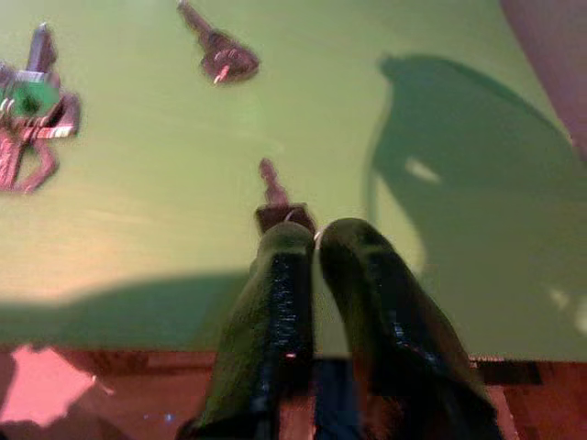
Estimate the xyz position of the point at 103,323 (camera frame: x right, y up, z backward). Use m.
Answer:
(-0.054, -0.031, -0.105)

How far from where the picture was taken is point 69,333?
0.332 ft

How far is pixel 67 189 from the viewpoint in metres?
0.12

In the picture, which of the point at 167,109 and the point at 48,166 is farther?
the point at 167,109

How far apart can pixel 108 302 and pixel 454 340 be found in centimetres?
9.2

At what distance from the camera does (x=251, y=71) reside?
18.1 centimetres

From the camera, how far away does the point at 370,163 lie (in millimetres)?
181

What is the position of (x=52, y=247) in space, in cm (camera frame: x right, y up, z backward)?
(-7.1, -1.0, -11.1)

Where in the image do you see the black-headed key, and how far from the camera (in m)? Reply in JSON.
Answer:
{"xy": [278, 206], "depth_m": 0.144}

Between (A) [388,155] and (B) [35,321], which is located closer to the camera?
(B) [35,321]

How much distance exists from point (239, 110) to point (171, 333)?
0.327ft

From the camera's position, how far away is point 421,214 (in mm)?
175

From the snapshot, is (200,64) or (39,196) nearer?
(39,196)

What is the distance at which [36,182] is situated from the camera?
0.382ft

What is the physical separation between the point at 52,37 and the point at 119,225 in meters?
0.08

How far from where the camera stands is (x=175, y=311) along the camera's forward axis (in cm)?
11.2

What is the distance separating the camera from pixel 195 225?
12.9 cm

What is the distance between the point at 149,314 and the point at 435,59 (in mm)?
256
